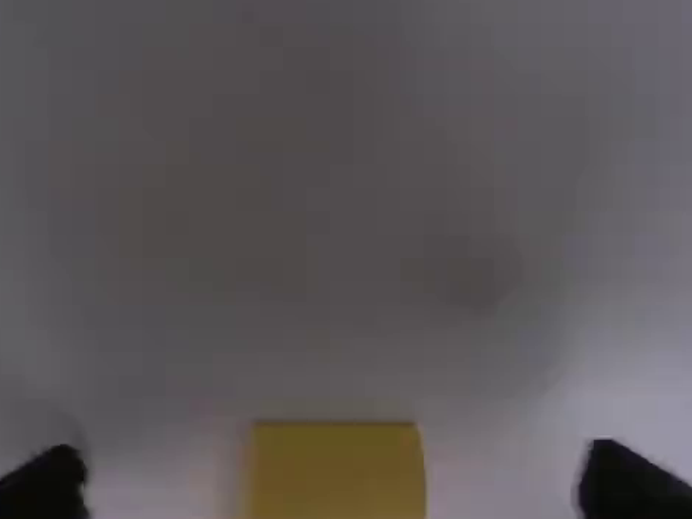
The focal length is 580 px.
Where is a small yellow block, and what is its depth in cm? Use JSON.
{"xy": [333, 500], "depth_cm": 10.0}
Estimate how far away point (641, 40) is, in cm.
7.1
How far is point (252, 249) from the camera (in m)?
0.082
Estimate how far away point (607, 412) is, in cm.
12.2
